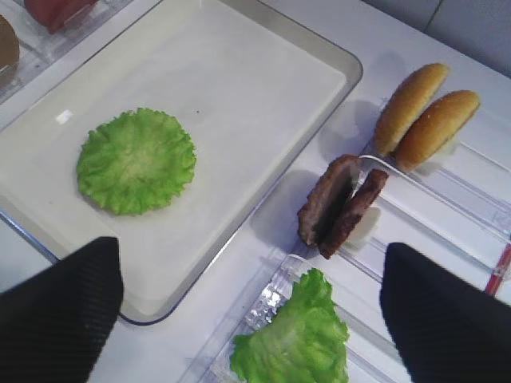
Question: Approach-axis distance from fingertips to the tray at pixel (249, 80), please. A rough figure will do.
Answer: 36 centimeters

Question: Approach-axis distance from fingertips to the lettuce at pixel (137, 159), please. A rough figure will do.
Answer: 26 centimeters

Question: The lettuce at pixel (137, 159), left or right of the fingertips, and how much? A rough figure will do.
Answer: left by 12 centimeters

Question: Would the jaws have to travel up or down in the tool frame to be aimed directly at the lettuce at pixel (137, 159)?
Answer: down

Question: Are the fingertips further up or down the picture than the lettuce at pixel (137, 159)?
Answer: down

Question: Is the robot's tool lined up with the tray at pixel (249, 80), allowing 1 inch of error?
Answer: yes

